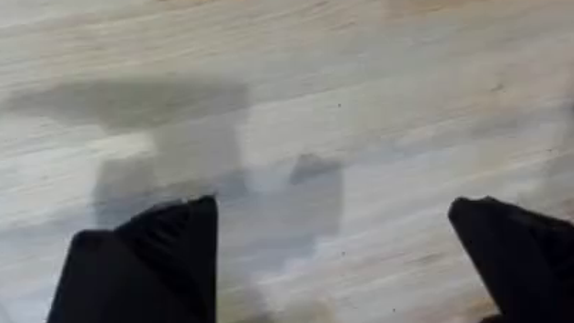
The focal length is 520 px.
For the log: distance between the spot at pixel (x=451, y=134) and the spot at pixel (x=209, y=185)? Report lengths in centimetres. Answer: 21.1 centimetres
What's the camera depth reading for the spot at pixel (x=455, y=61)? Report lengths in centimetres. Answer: 45.8 centimetres
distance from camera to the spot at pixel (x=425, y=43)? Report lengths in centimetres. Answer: 44.8 centimetres
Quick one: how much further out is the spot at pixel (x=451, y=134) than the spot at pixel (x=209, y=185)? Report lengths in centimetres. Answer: 6.1 centimetres
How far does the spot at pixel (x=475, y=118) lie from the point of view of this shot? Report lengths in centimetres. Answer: 46.7 centimetres
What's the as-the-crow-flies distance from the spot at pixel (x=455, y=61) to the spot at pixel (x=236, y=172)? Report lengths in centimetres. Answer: 20.7 centimetres
